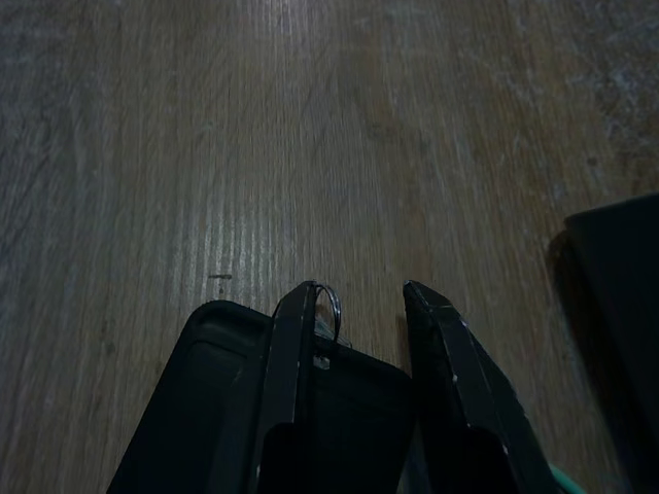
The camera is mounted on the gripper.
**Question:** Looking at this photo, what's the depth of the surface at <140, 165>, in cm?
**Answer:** Approx. 13.8 centimeters.

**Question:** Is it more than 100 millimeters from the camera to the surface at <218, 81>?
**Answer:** Yes.

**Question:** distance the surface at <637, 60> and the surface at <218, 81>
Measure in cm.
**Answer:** Approx. 17.8 centimeters.

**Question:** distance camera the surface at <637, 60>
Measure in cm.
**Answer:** Approx. 17.9 centimeters.

